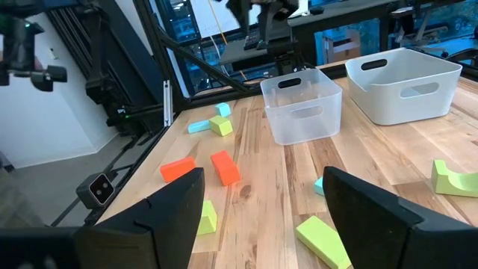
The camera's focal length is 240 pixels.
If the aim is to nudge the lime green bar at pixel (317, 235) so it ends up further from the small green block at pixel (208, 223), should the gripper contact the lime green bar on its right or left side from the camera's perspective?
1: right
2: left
2
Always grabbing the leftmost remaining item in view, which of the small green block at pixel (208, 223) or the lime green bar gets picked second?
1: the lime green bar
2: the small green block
1
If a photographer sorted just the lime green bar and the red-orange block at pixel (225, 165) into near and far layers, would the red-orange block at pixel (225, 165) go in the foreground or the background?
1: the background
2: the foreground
1
